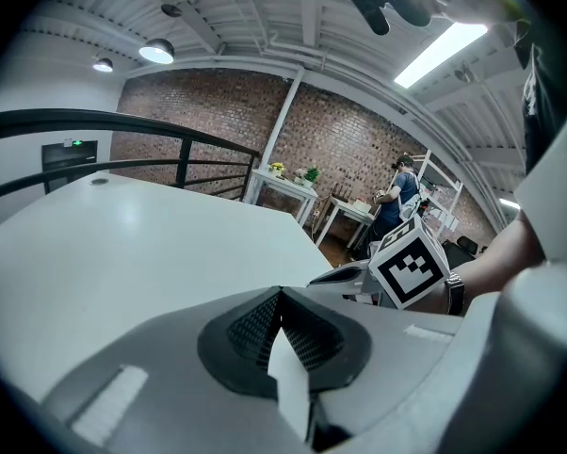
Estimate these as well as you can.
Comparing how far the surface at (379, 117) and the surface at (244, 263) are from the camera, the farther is the surface at (379, 117).
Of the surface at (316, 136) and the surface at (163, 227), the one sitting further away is the surface at (316, 136).
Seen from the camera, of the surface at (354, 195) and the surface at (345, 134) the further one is the surface at (354, 195).
